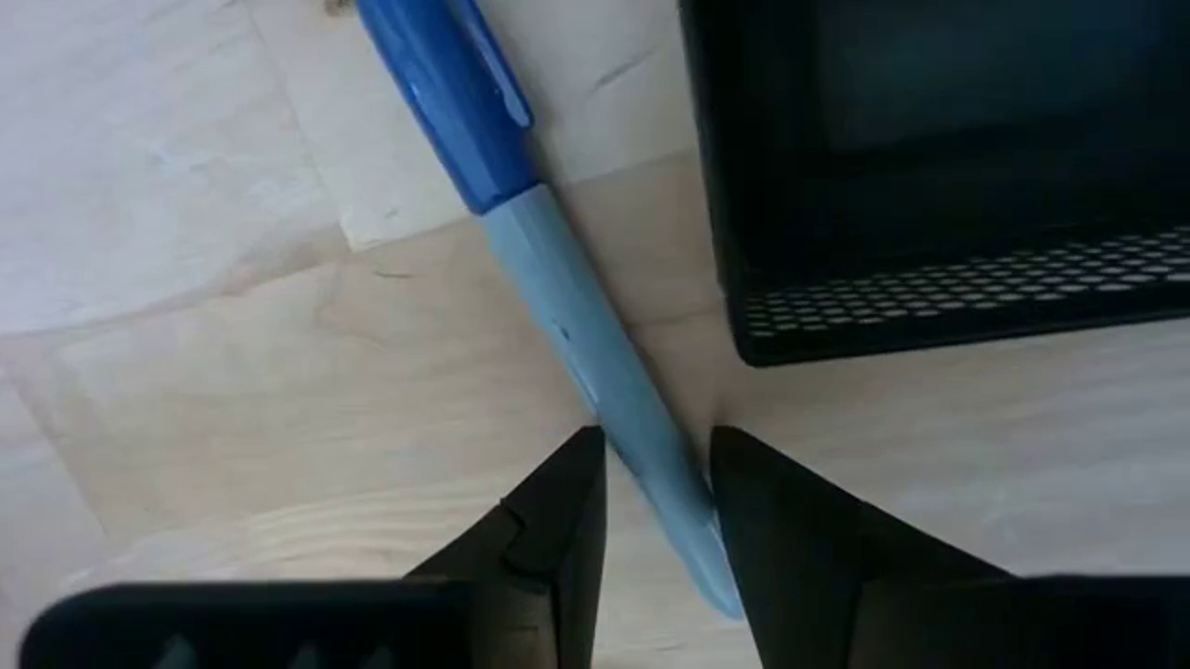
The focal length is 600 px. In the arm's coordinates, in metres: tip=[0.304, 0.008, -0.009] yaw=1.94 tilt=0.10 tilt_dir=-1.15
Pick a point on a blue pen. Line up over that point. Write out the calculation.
Blue pen: at (540, 279)
Spot straight below the gripper: (655, 445)
Error right in the image ≈ -0.020 m
Error up in the image ≈ 0.031 m
Image right, in the arm's axes = (cos(yaw), sin(yaw)) = (cos(1.94), sin(1.94)) = (-0.361, 0.933)
Image up, in the arm's axes = (-sin(yaw), cos(yaw)) = (-0.933, -0.361)
Move = error right × image right + error up × image up = -0.020 × (-0.361, 0.933) + 0.031 × (-0.933, -0.361) = (-0.022, -0.030) m
New position = tip + move = (0.304, 0.008) + (-0.022, -0.030) = (0.282, -0.022) m
Length of the move = √((-0.022)² + (-0.030)²) = 0.037 m
Lined up already (within 0.02 m)? 0.037 ≥ 0.02, so no
